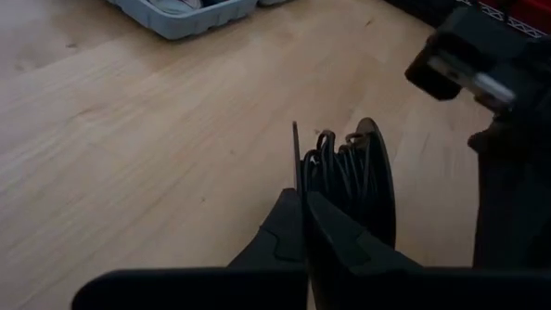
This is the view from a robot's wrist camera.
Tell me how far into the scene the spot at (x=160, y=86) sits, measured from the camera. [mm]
199mm
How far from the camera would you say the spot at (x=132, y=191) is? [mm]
148mm
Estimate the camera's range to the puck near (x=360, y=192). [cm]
12cm
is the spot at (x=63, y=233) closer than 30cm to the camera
Yes
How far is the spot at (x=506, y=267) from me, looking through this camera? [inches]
5in
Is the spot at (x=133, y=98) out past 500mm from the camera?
No
